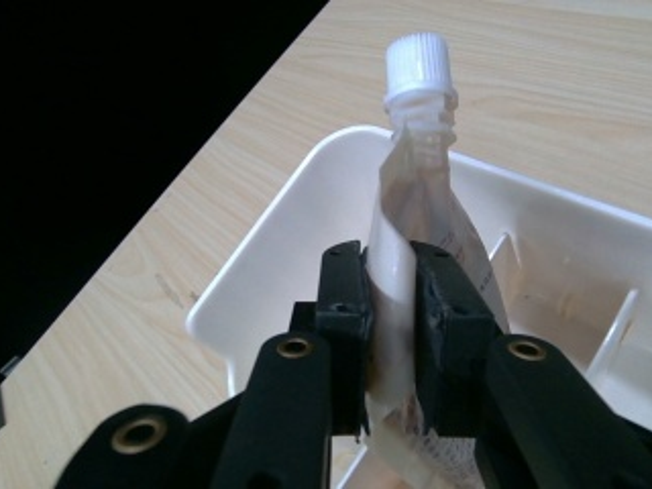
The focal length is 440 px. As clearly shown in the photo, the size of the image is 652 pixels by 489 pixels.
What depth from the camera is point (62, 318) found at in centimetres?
38.4

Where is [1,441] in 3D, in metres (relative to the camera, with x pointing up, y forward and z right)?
(-0.152, 0.347, -0.250)

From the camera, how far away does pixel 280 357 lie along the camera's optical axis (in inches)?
2.64

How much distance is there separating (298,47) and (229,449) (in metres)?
0.426

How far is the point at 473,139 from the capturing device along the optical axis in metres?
0.288

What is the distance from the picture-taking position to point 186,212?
378 millimetres

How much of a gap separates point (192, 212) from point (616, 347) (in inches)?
12.26

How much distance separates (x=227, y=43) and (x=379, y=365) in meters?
0.462

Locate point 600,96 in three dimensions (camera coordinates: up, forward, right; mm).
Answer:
(90, 262, 167)

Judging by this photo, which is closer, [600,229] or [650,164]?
[600,229]

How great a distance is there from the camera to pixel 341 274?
89mm

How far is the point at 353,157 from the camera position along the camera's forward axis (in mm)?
213

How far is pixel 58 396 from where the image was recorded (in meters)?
0.344

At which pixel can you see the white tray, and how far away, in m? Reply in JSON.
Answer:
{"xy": [563, 216], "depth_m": 0.157}

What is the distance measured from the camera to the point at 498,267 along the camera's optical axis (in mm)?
190

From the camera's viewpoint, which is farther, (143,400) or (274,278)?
(143,400)

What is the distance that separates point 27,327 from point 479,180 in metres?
0.436

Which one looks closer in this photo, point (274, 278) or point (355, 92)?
point (274, 278)
